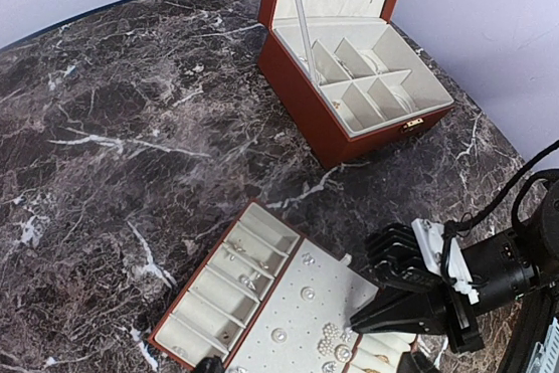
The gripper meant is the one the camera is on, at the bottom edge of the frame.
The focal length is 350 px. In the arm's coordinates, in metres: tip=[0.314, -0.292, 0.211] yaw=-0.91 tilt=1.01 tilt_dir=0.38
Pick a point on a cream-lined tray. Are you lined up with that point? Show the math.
Cream-lined tray: pixel (269, 301)
Where the gripper would land, going straight down: (216, 370)
Offset right in the image ≈ 0.038 m
Offset up in the image ≈ 0.060 m
Image right, in the arm's axes = (cos(yaw), sin(yaw)) = (cos(-0.91), sin(-0.91)) = (0.614, -0.790)
Image up, in the arm's axes = (-sin(yaw), cos(yaw)) = (0.790, 0.614)
Move = offset right · image right + offset up · image up = 0.038 · (0.614, -0.790) + 0.060 · (0.790, 0.614) = (0.071, 0.007) m
Target = tip + move = (0.314, -0.292) + (0.071, 0.007) = (0.385, -0.285) m
Distance to move = √(0.071² + 0.007²) = 0.071 m
Lined up (within 0.02 m)? 0.071 ≥ 0.02, so no
